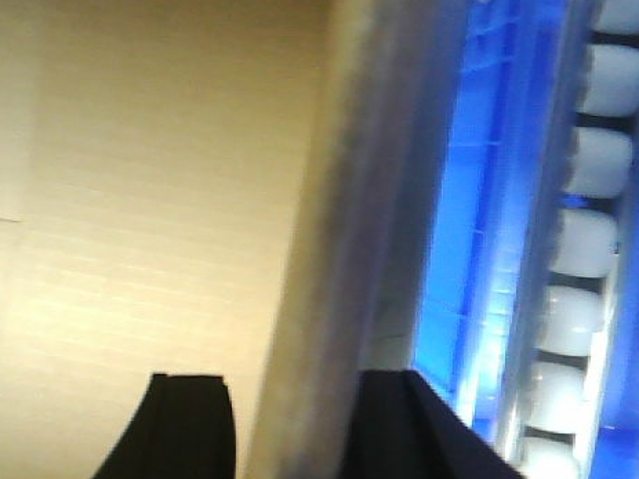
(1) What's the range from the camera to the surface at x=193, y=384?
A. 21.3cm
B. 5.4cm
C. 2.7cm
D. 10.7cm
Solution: D.
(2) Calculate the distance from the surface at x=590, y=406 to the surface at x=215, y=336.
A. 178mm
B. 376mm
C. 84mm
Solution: A.
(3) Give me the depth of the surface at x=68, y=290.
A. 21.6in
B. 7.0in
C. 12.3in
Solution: C.
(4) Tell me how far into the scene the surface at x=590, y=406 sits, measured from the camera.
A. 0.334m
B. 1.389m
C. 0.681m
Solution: A.
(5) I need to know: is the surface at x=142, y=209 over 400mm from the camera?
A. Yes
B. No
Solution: B.
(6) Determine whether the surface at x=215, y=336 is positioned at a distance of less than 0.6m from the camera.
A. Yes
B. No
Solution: A.
